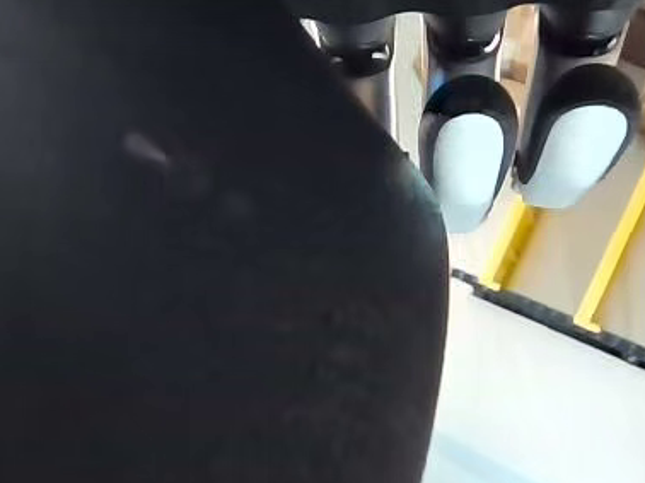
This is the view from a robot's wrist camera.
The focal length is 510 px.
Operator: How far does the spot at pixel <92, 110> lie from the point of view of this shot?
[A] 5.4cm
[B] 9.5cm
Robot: A
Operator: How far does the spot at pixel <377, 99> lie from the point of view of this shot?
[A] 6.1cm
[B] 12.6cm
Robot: B
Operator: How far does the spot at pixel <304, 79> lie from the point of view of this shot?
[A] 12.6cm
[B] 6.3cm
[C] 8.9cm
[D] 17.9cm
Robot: B
